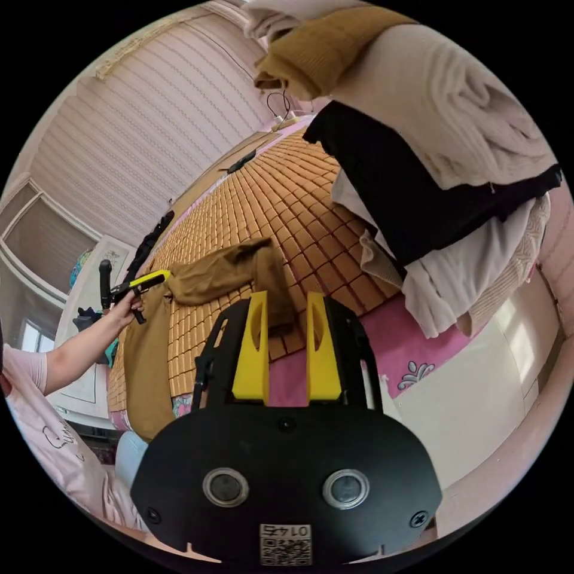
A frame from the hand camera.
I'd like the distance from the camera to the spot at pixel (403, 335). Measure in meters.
~0.156 meters

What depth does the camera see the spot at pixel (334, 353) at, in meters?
~0.073 meters

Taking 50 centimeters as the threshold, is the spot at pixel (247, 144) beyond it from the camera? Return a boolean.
true

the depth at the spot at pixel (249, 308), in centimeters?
~10.0 centimeters

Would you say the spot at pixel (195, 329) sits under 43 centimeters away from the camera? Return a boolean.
true

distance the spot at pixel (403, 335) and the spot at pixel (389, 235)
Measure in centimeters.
~11.2 centimeters

